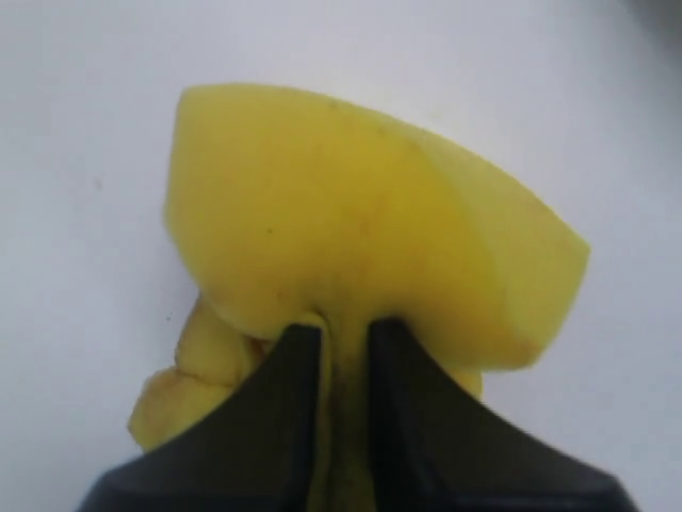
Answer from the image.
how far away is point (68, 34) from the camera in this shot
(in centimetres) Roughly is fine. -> 17 cm.
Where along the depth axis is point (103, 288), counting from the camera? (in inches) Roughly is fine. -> Approximately 8 in.
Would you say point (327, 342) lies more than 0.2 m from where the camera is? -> no
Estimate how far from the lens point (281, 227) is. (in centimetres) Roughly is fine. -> Somewhere near 12 cm.
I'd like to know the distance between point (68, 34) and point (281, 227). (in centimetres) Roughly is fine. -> 11 cm
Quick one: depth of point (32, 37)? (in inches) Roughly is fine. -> Close to 7 in.
